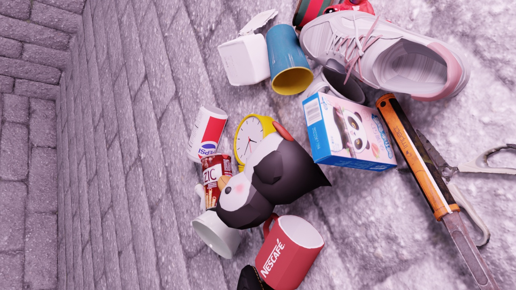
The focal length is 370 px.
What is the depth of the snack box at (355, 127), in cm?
50.7
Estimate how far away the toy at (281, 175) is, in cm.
62.4
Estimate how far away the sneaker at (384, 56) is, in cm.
48.3
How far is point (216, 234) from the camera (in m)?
0.773
